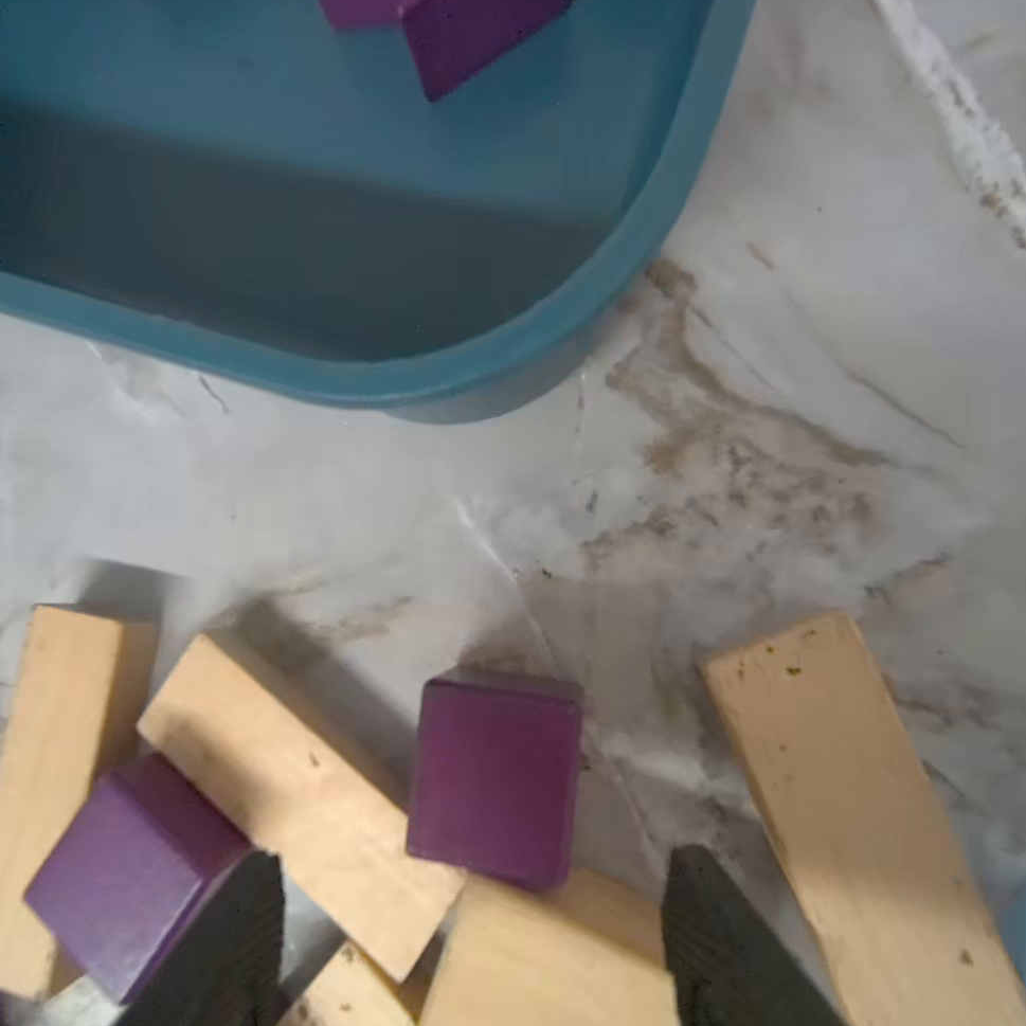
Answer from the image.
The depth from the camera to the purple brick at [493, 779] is 128 millimeters.
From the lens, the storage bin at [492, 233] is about 170 millimeters away.
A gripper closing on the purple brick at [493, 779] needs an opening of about 30 millimeters.
